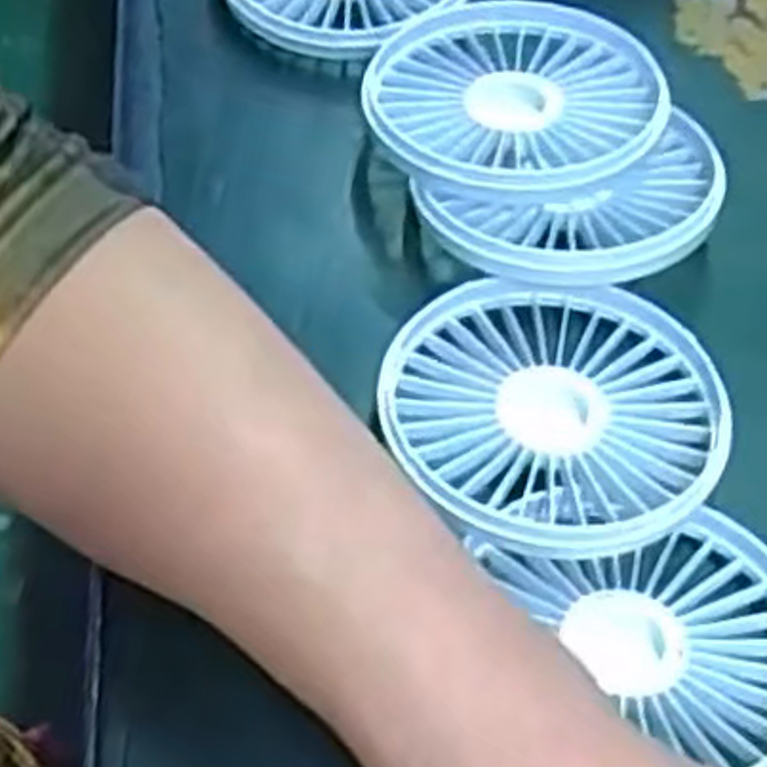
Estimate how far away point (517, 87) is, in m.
0.38
